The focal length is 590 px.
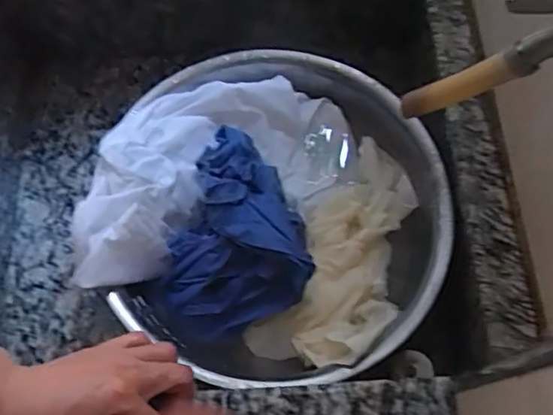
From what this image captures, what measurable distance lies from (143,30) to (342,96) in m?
0.261

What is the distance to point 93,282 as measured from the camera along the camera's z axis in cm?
53.7

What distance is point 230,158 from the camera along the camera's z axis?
583 mm

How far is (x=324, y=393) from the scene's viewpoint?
46.7 cm

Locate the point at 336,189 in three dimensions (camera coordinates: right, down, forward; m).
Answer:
(0.066, -0.020, 0.650)

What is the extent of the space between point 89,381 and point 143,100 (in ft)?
1.094

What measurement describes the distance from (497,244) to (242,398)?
25.7 cm

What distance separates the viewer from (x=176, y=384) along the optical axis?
1.443 feet

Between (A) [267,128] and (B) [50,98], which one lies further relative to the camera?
(B) [50,98]

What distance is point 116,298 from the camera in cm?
55.8

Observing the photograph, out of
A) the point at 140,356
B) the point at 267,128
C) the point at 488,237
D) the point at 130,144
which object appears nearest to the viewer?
the point at 140,356

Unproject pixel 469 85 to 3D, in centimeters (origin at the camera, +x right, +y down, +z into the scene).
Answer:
(13.1, -8.3, 40.0)

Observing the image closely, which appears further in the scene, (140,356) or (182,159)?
(182,159)

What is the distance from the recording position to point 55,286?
2.188 feet

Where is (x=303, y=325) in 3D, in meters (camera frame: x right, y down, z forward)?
(0.027, 0.118, 0.591)

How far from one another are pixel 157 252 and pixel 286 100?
21.7cm

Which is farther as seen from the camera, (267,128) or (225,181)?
(267,128)

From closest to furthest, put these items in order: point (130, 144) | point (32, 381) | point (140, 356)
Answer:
point (32, 381) < point (140, 356) < point (130, 144)

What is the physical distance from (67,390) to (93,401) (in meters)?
0.019

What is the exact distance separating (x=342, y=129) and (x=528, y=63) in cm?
31.8

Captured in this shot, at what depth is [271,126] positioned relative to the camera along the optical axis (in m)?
0.653

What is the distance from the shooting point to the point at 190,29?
2.388ft

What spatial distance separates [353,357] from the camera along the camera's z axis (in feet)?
1.755
